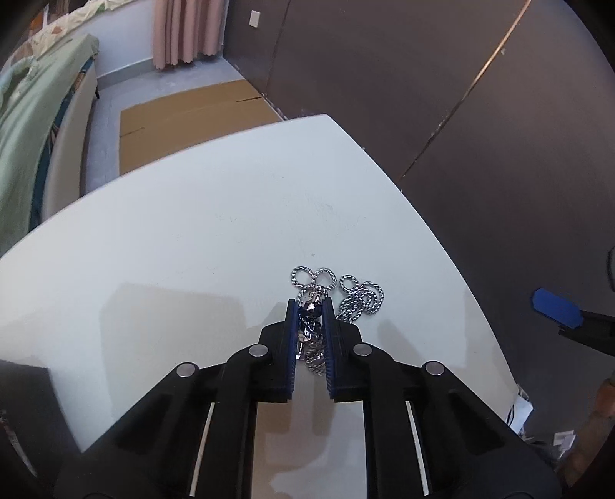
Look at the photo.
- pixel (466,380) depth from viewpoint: 14.2 cm
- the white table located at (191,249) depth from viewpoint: 14.0 cm
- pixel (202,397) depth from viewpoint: 6.3 cm
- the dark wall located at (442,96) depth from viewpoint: 38.3 cm
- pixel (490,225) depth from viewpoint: 41.8 cm
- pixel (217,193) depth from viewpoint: 16.2 cm
